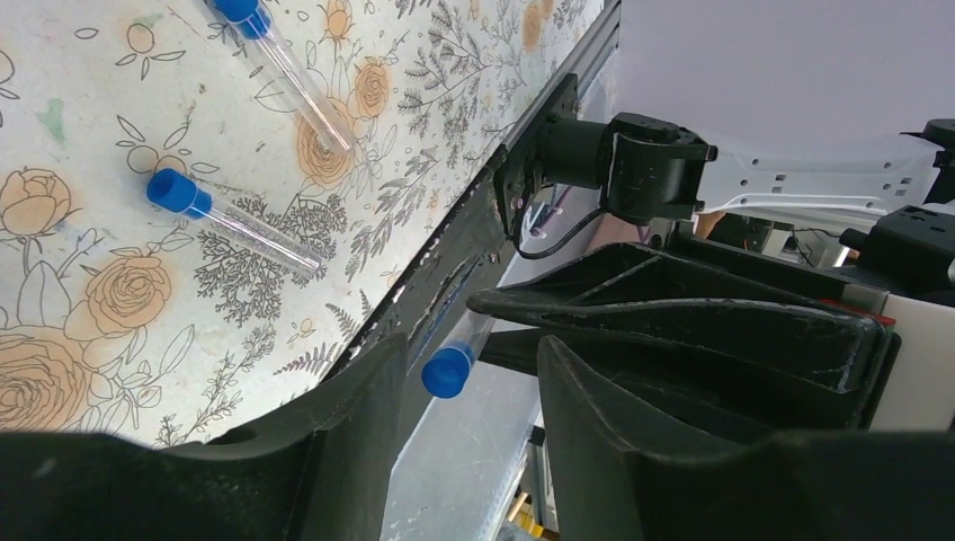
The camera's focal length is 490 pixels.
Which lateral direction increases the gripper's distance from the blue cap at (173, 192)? right
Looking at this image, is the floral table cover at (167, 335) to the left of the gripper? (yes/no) yes
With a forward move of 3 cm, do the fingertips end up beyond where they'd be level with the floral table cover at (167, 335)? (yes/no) yes
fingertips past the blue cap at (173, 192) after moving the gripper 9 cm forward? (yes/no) yes
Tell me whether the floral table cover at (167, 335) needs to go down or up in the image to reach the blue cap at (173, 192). up
